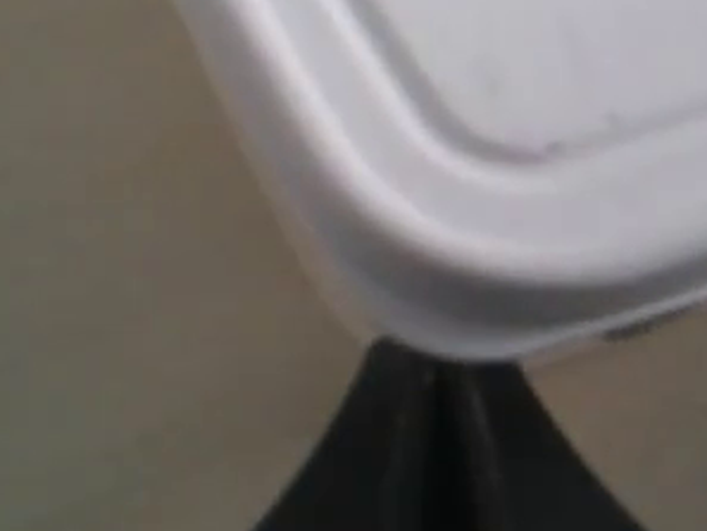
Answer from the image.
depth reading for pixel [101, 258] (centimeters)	17.2
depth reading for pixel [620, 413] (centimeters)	16.9
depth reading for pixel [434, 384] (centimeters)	10.5
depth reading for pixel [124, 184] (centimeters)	17.6
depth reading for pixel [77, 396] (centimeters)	16.7
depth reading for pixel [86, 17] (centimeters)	18.3
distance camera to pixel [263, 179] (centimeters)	17.7
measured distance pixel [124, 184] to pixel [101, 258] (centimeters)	1.2
